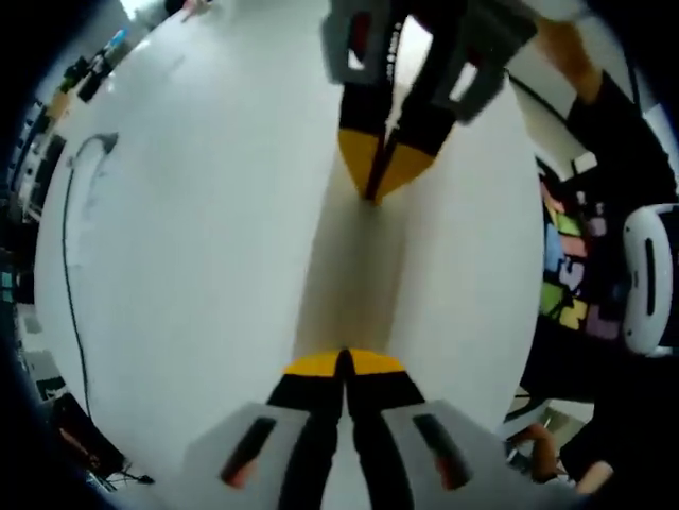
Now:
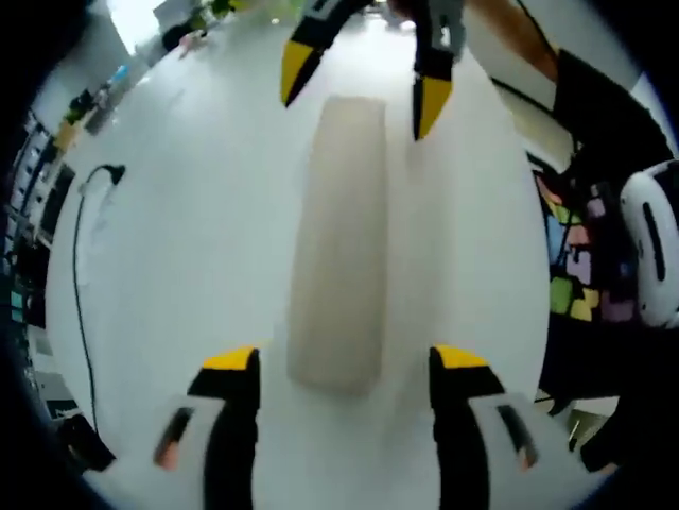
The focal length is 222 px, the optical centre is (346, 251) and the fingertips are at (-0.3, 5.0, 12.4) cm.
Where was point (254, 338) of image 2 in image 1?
[260, 335]
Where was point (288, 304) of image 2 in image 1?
[299, 303]
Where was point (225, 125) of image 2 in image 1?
[229, 96]
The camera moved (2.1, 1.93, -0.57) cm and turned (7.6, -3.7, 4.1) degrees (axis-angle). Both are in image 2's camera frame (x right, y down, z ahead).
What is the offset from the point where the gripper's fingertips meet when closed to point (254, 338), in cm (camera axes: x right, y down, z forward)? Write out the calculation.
In image 1: (260, 335)
Lens distortion: significant, but it mostly cancels in the depth
With the camera's turn undone = (260, 335) rotated by (-7.6, 3.7, -4.1) degrees = (279, 374)
Shift in y = 374 - 338 = 36 px
Pixels from centre = 374 - 251 = 123 px
Depth = (focal length * move down - pixels from centre * move ahead) / shift = (222 * 1.93 - 123 * (-0.57)) / 36 = (428.46 - (-70.11)) / 36 = 498.57 / 36 = 13.8 cm
Right of the camera: about -6.5 cm
Down from the camera: about 6.1 cm
From the fingertips = (right, down, depth) - fingertips = (-6.5, 6.1, 13.8) - (-0.3, 5.0, 12.4) = (-6.2, 1.1, 1.4) cm
Is that point where the fingertips would close? no
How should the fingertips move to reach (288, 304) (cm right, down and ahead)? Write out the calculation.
In image 1: (299, 303)
Lens distortion: small
With the camera's turn undone = (299, 303) rotated by (-7.6, 3.7, -4.1) degrees = (317, 337)
Shift in y = 337 - 304 = 33 px
Pixels from centre = 337 - 251 = 86 px
Depth = (focal length * move down - pixels from centre * move ahead) / shift = (222 * 1.93 - 86 * (-0.57)) / 33 = (428.46 - (-49.02)) / 33 = 477.48 / 33 = 14.5 cm
Right of the camera: about -4.0 cm
Down from the camera: about 3.6 cm
From the fingertips = (right, down, depth) - fingertips = (-4.0, 3.6, 14.5) - (-0.3, 5.0, 12.4) = (-3.7, -1.4, 2.1) cm
Is that point where the fingertips would close? no
